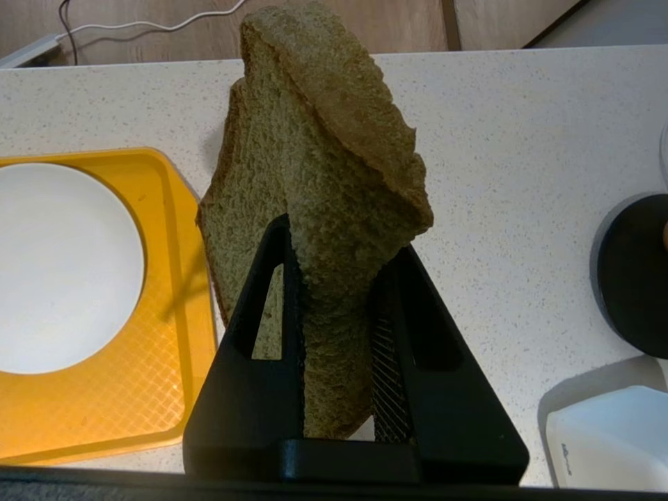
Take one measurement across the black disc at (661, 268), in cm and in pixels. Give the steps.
Real span: about 19.5 cm
Endpoints: (661, 193), (661, 359)
Apparent span = 359 - 193 = 166 px
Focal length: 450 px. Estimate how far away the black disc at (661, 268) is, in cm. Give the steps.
Depth = focal length * real span / apparent span = 450 * 19.5 / 166 = 52.9 cm
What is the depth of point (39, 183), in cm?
43.9
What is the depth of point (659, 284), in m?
0.514
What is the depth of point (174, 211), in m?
0.447
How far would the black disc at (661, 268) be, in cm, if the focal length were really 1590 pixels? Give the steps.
Depth = focal length * real span / apparent span = 1590 * 19.5 / 166 = 186.8 cm
